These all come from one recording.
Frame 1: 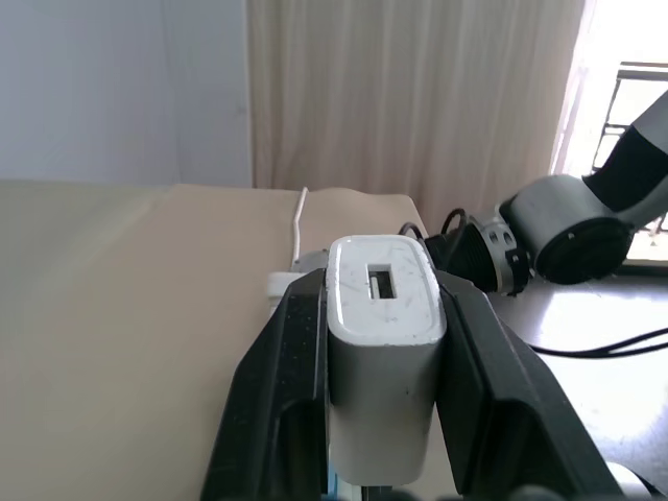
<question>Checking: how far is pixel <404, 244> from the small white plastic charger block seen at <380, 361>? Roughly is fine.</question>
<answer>It's about 0.03 metres.</answer>
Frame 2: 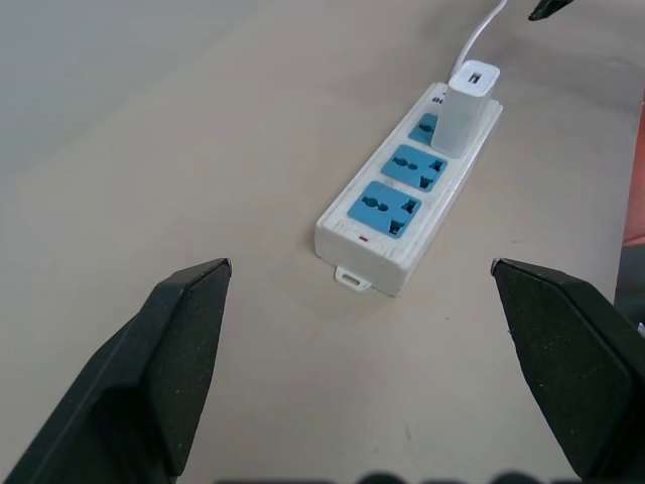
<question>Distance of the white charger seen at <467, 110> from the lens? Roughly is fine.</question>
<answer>Approximately 0.23 metres.</answer>
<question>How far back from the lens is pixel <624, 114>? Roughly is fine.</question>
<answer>The camera is 0.34 metres from pixel <624, 114>.</answer>
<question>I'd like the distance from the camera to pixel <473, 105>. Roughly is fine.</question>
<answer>Roughly 0.23 metres from the viewpoint.</answer>
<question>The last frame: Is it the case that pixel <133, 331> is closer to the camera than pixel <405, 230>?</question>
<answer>yep</answer>
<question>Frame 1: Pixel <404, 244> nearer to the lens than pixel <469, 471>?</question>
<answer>nope</answer>
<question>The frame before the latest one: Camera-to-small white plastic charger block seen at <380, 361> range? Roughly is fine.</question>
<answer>Estimated at 0.07 metres.</answer>
